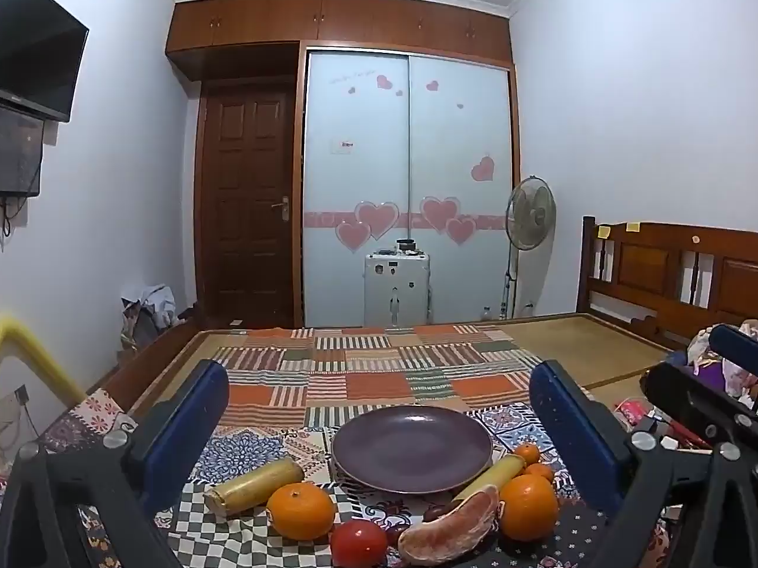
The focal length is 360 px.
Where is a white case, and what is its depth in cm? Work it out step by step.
Pixel: (396, 286)
Edges: (364, 289), (428, 289)
Size in the image = 428 - 364 = 64 px
True size ≈ 36.1 cm
Distance = focal length * true size / size in the image = 360 * 36.1 / 64 = 203.1 cm
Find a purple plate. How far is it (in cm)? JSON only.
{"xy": [410, 447], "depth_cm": 41.5}
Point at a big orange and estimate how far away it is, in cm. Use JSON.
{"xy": [529, 506], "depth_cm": 23.9}
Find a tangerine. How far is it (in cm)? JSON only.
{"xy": [301, 512], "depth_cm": 25.7}
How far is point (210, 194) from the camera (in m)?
2.729
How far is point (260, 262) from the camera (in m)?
2.839
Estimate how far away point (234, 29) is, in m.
2.002
